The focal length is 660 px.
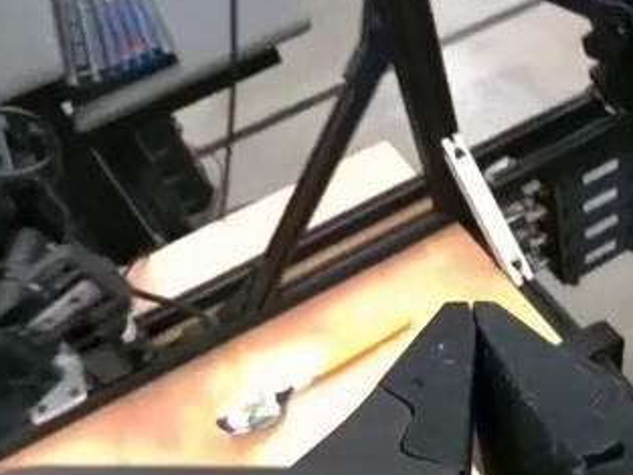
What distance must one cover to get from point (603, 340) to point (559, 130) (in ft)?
0.930

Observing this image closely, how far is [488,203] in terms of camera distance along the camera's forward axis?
1.965ft

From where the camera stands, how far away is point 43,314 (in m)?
0.405

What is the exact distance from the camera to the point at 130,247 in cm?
108.6

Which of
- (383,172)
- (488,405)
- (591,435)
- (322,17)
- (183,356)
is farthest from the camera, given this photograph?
(322,17)

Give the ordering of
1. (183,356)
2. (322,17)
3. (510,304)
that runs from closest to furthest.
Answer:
(510,304), (183,356), (322,17)

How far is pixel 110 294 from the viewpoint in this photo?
1.352 ft

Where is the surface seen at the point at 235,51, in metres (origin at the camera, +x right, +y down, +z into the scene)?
(-0.107, -0.255, 0.920)

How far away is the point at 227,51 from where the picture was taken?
37.34 inches

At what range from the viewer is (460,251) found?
25.41 inches

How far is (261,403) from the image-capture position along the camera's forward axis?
0.591 metres

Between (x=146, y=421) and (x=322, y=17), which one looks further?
(x=322, y=17)

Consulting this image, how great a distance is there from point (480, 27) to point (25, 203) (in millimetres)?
2399

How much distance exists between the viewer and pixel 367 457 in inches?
2.35

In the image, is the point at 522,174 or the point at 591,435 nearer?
the point at 591,435

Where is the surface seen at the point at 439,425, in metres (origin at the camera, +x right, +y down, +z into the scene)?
(0.012, 0.019, 0.065)

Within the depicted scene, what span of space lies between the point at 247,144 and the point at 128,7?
1342mm

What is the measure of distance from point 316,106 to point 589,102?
1.838m

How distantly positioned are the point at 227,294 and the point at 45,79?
0.414 m

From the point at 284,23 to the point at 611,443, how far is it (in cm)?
96.8

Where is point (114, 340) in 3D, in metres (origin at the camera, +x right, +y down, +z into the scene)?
(-0.181, 0.094, 0.634)

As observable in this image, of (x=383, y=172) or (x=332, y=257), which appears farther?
(x=383, y=172)

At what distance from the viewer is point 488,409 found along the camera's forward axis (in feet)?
0.305
